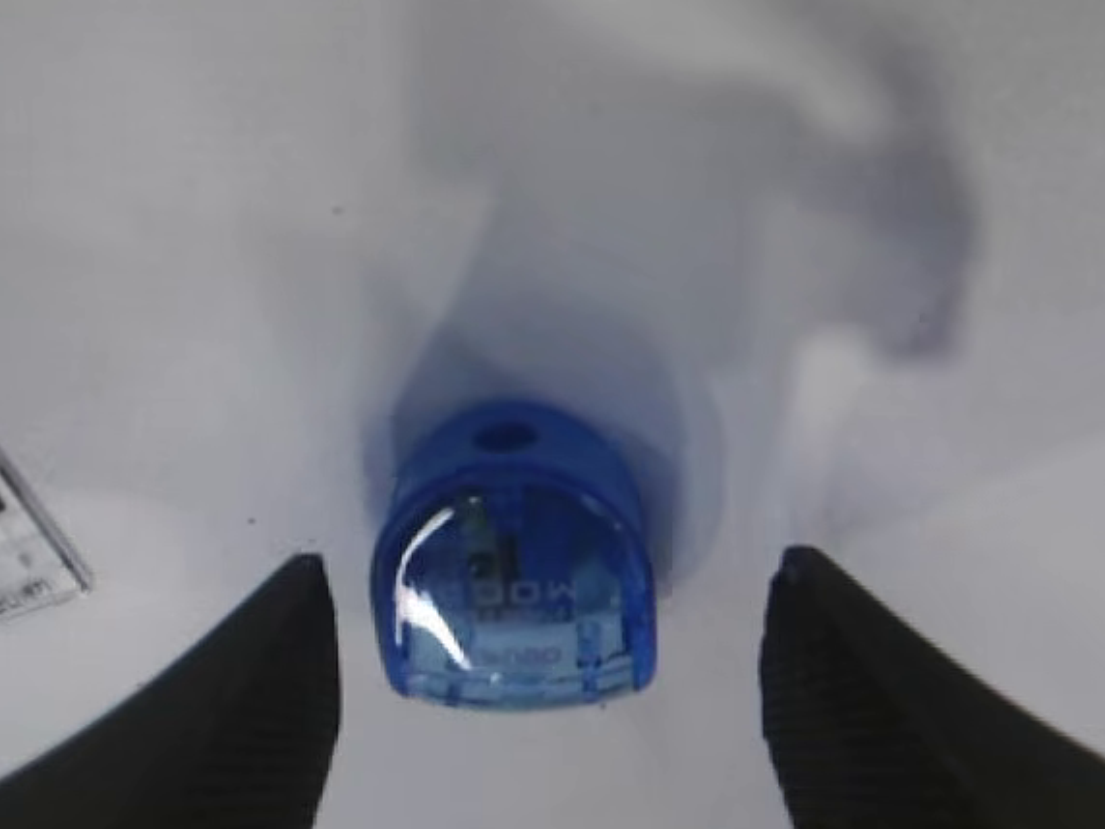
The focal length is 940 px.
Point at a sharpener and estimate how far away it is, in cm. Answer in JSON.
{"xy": [514, 582], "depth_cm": 11.7}
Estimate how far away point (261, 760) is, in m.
0.092
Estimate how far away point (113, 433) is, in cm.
13.2
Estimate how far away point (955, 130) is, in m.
0.113
